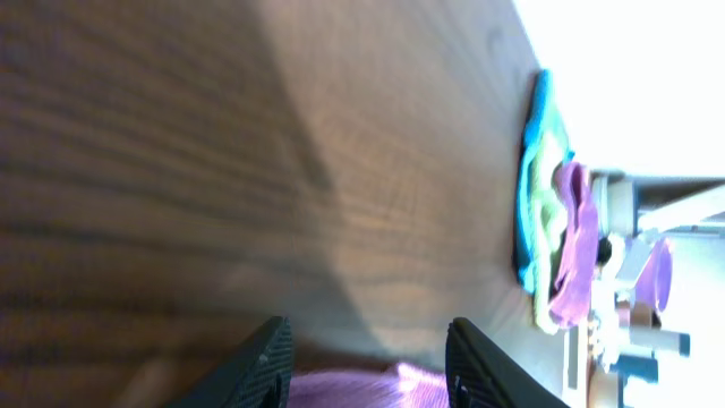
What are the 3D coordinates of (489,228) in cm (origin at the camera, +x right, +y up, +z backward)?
(11.4, -2.2, -33.5)

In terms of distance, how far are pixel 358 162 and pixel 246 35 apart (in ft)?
0.236

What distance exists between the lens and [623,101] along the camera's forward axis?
26.44 inches

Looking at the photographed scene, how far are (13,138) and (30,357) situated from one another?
0.151 feet

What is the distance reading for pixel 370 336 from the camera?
18.0cm

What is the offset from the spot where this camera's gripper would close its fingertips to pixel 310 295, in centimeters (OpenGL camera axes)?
(-2.1, -0.2, -5.1)

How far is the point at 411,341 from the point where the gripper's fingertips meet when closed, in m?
0.131

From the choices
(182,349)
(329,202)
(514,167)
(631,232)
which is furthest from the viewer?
(631,232)

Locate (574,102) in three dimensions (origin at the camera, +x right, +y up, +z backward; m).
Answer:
(0.393, 0.191, -0.683)

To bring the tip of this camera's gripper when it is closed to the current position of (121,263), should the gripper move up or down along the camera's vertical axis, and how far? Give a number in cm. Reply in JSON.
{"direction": "up", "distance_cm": 1.9}

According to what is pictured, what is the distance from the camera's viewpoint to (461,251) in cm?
27.8

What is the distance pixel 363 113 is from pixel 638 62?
58.6 centimetres

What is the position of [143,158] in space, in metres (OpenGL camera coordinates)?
(-0.058, 0.012, -0.095)

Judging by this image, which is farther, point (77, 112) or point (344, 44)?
point (344, 44)

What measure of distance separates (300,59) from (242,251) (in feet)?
0.247

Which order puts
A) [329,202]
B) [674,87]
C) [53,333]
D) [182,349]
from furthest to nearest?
[674,87] → [329,202] → [182,349] → [53,333]

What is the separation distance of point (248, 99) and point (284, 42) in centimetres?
2.9

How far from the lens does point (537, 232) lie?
43.1 cm

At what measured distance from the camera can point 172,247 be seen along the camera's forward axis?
0.333 feet

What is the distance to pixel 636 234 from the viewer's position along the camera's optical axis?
108.3 centimetres

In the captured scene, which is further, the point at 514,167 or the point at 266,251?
the point at 514,167

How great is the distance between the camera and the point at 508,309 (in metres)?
0.388

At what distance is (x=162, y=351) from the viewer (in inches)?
3.91

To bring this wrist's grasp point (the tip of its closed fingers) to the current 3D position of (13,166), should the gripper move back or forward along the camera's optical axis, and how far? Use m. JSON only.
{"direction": "back", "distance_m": 0.020}

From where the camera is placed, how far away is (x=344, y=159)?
0.536ft

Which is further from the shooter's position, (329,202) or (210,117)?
(329,202)
